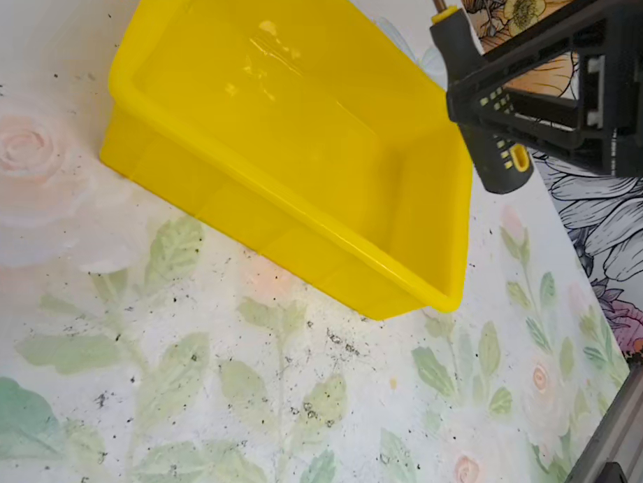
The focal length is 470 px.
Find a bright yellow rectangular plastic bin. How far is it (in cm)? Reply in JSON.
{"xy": [280, 124], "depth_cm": 36.8}
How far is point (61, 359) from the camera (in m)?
0.234
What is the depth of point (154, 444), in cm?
24.6
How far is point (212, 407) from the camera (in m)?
0.270
